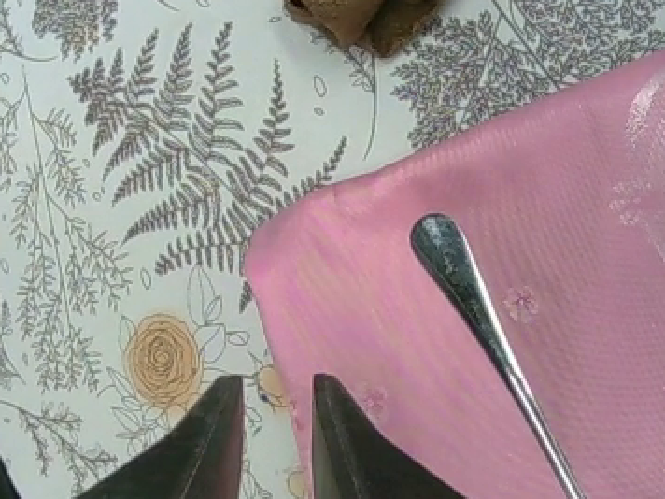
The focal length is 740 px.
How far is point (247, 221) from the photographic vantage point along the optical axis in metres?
0.288

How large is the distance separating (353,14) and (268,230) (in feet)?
0.261

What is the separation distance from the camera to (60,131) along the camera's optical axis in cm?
33.5

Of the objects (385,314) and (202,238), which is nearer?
(385,314)

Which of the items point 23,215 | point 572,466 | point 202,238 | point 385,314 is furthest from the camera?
point 23,215

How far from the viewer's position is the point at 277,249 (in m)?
0.259

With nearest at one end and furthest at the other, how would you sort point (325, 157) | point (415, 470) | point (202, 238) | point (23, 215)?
1. point (415, 470)
2. point (325, 157)
3. point (202, 238)
4. point (23, 215)

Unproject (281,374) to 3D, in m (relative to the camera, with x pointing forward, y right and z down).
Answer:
(0.256, -0.018, 0.044)

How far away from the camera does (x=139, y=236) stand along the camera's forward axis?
31.2cm

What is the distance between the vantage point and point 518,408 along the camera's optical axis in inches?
9.28

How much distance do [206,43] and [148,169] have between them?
0.187 ft

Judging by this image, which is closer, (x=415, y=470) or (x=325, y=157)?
(x=415, y=470)

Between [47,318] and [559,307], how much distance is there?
228mm

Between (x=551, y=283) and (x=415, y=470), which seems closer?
(x=415, y=470)

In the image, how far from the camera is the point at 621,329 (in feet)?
0.733

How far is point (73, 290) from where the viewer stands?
32.7 cm

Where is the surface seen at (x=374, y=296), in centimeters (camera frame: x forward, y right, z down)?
(25.3, 1.4, 1.6)

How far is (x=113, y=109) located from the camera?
1.053ft

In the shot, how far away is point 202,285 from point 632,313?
0.159 metres

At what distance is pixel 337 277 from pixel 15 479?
204 millimetres

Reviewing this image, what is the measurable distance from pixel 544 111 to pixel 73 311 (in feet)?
0.713

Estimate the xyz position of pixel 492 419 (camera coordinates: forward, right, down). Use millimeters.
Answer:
(238, 51, 55)

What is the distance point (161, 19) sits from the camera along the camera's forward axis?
1.021ft
